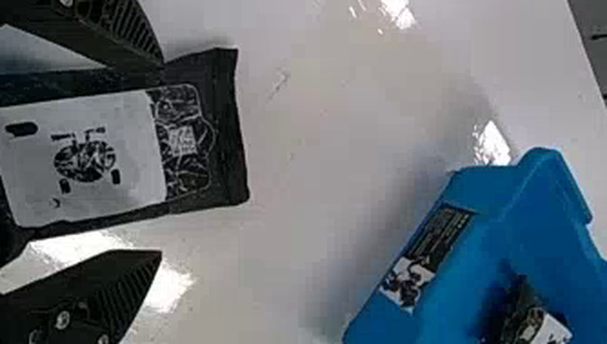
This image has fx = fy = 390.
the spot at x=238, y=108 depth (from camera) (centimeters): 24
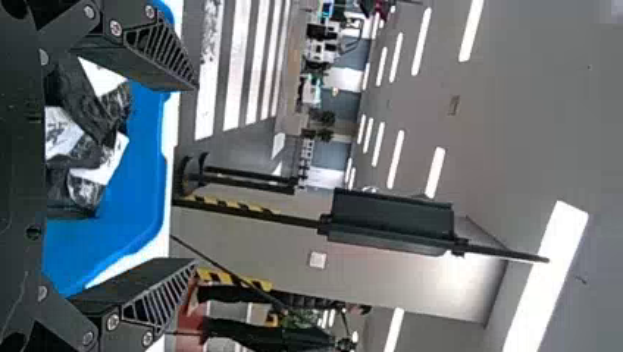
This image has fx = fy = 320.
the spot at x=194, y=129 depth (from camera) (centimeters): 263
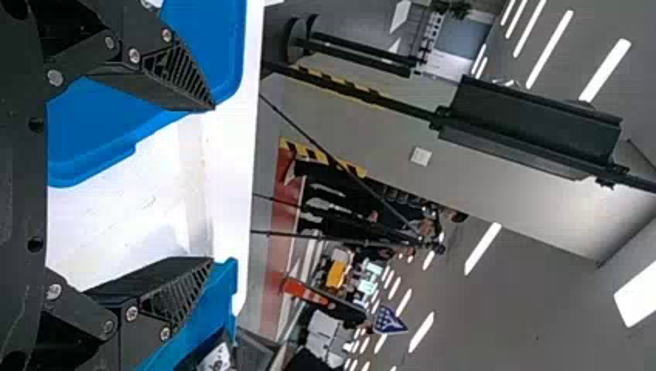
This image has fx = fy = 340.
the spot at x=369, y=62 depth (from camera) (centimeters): 233
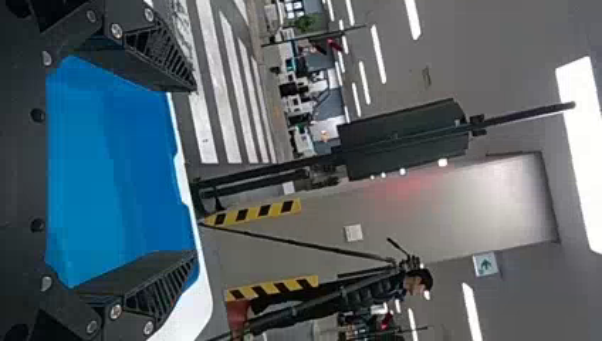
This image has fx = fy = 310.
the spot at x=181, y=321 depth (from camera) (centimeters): 55
